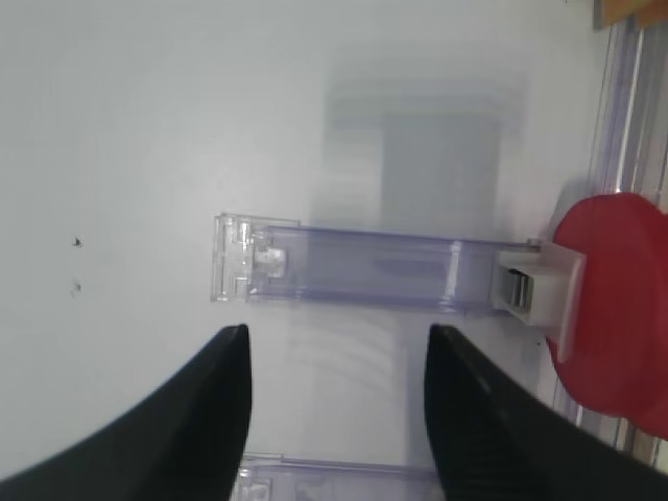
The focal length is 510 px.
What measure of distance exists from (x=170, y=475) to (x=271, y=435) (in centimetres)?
19.1

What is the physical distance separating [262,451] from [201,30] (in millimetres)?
194

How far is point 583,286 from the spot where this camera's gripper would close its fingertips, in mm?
113

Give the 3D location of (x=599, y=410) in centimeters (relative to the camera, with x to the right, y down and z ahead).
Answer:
(9.3, 6.5, 18.2)

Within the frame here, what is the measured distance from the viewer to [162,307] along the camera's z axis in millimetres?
235

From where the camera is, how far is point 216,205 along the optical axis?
22.9 cm

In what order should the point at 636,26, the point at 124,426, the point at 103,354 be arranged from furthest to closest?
the point at 103,354
the point at 636,26
the point at 124,426

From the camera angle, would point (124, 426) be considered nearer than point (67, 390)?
Yes

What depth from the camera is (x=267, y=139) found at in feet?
0.74

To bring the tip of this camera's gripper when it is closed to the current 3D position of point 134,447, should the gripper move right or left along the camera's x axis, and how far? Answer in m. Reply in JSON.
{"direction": "left", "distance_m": 0.028}

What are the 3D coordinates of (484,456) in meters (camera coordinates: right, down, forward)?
(0.023, 0.036, 0.080)

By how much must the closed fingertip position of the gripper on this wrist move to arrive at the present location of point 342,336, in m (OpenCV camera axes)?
(0.003, 0.023, 0.118)

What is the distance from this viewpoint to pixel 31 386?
0.24m

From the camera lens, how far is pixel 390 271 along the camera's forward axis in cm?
23.4

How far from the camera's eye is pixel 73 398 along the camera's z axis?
24.0cm

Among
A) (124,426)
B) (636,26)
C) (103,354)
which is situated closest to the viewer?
(124,426)

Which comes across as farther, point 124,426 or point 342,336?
point 342,336

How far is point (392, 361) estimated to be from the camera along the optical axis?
0.790 feet

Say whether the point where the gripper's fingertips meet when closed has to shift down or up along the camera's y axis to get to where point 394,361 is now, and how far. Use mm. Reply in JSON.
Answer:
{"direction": "down", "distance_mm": 35}

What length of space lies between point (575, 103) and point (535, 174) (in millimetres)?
34

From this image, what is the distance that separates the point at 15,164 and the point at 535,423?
0.761 ft

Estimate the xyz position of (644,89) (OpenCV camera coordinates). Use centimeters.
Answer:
(13.4, -6.0, 22.3)

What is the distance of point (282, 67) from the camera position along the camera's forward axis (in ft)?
0.73

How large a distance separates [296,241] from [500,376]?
148mm

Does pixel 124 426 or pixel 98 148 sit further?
pixel 98 148

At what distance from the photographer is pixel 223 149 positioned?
0.23 meters

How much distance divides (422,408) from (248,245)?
11.3cm
